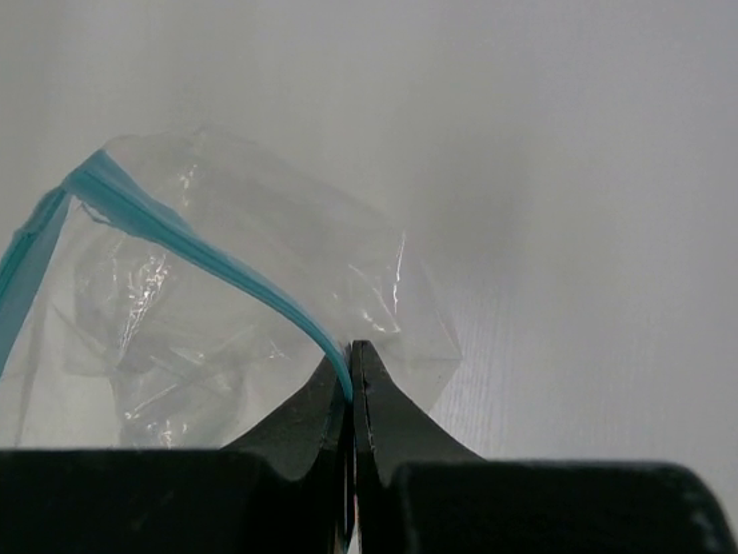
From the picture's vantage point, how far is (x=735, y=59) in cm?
37.3

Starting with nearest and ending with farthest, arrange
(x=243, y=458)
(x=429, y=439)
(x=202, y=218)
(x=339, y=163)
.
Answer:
1. (x=243, y=458)
2. (x=429, y=439)
3. (x=202, y=218)
4. (x=339, y=163)

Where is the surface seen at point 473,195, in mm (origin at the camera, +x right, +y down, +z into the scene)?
(71, -56, 359)

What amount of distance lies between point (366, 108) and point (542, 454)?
0.865 feet

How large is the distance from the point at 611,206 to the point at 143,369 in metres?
0.326

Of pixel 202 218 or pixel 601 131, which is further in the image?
pixel 601 131

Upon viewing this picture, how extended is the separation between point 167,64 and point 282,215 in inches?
5.20

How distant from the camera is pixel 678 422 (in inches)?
14.11

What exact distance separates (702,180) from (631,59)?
0.099 metres

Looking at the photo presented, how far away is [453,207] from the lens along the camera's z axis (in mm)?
358

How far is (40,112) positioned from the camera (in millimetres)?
347

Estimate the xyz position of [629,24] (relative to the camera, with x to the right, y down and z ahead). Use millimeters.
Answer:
(185, -179, 370)

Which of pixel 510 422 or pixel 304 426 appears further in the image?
pixel 510 422

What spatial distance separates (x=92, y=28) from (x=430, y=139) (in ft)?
0.795

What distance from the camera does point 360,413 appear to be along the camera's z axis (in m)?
0.094

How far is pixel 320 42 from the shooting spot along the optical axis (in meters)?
0.358

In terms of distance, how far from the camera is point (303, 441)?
0.262 feet

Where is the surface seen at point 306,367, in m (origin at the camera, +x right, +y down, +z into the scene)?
(-0.038, 0.055, 0.318)

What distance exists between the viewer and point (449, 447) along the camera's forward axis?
0.258 feet

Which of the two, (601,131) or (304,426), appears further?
(601,131)

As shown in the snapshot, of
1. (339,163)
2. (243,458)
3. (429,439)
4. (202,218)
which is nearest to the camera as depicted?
(243,458)

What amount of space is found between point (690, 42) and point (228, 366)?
389mm

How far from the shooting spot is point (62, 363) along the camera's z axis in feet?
1.076
